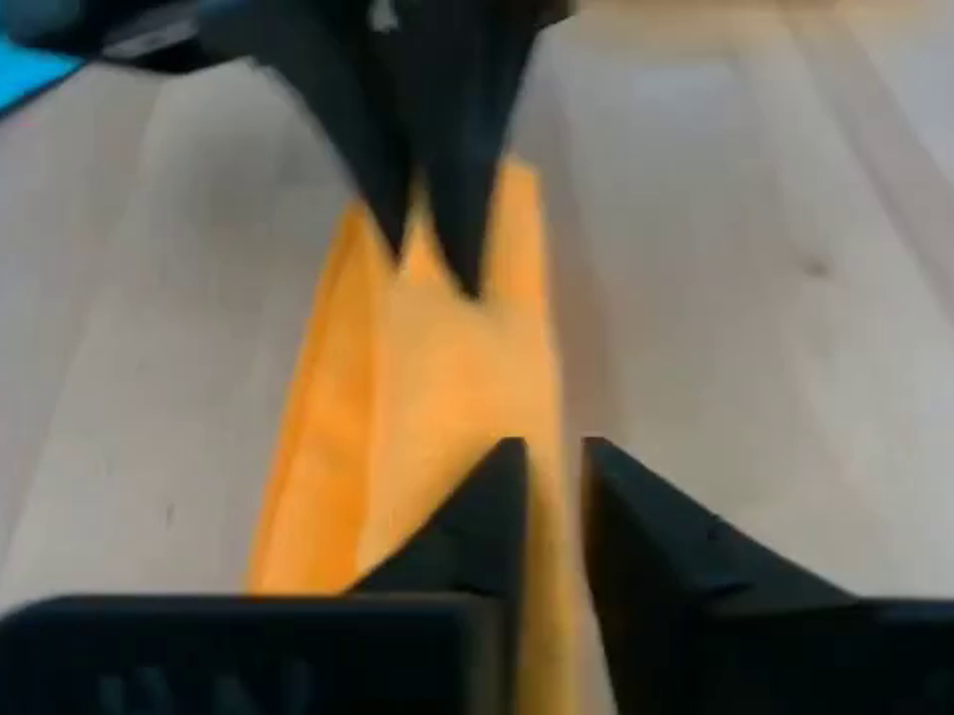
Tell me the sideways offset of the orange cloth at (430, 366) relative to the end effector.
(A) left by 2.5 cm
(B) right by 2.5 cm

A

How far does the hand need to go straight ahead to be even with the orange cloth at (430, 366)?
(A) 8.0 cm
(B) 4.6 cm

B

